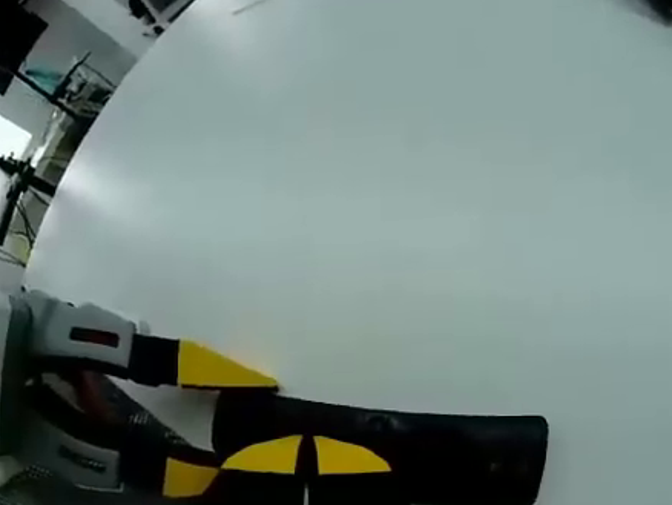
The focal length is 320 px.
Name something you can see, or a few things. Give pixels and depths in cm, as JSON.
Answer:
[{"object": "black remote control", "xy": [425, 458], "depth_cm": 10.3}]

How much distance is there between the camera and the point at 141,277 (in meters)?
0.242

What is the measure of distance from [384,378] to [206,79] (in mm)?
405

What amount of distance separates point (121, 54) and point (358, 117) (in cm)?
354.4

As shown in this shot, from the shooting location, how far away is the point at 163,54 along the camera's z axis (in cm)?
56.3

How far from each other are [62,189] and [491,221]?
82.2cm

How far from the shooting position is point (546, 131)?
0.148 meters

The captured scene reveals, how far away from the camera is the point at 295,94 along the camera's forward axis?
9.82 inches

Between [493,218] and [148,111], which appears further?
[148,111]

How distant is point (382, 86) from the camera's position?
21.1 cm

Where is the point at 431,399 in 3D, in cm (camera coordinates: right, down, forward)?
(4.3, 6.2, 12.5)

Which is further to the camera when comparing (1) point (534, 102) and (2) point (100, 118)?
(2) point (100, 118)

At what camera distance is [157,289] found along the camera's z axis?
0.741 ft

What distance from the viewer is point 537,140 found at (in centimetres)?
14.9

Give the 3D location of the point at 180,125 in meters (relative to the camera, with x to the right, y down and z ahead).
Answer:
(-0.177, -0.153, 0.326)

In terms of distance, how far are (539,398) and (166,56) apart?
792 millimetres

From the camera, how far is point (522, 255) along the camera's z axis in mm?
133

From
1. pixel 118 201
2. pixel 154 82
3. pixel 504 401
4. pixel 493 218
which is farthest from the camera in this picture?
pixel 154 82
